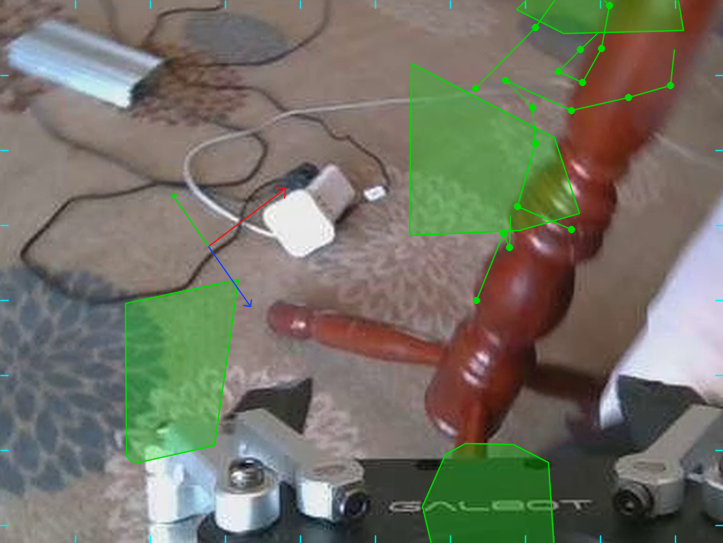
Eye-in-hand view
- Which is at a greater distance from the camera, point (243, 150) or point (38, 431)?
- point (243, 150)
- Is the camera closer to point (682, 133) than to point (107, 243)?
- no
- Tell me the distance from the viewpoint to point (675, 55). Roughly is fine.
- 59 cm
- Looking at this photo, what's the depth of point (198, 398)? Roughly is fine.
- 104 cm
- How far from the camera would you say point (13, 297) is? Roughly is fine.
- 109 cm
